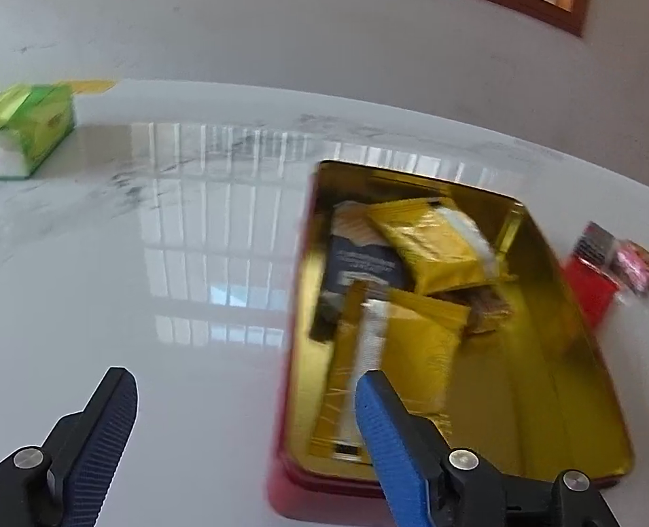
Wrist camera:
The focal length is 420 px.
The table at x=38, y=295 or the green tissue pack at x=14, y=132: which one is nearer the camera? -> That would be the table.
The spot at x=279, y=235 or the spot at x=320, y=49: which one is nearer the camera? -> That would be the spot at x=279, y=235.
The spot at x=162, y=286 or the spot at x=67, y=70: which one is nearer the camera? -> That would be the spot at x=162, y=286.
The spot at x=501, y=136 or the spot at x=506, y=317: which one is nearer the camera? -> That would be the spot at x=506, y=317.
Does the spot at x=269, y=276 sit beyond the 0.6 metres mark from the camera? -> no
